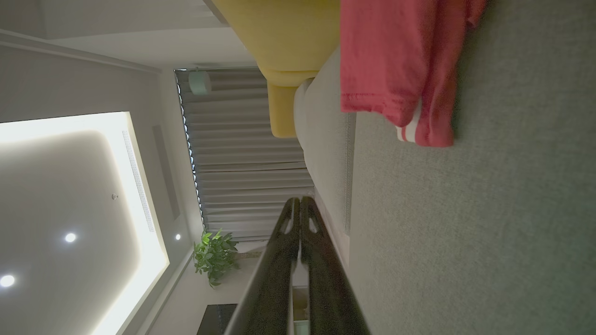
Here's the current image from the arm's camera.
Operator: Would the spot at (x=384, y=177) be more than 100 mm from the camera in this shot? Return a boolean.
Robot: true
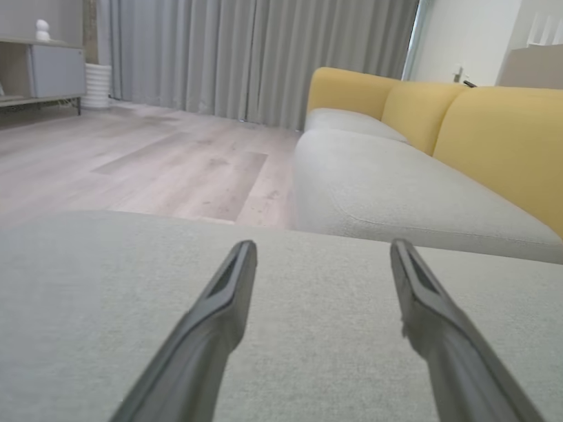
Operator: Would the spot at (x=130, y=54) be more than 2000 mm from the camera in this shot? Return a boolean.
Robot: true
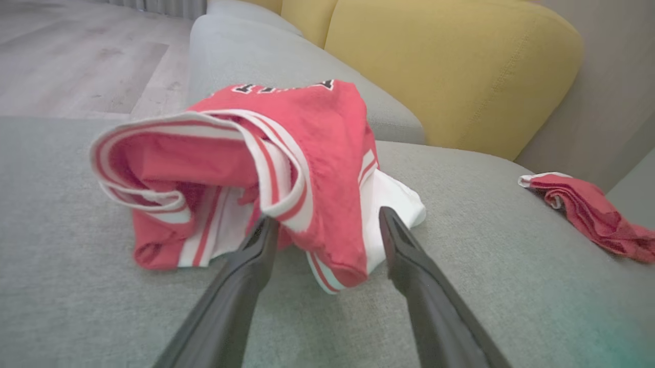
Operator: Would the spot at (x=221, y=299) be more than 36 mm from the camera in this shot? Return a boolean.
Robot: true
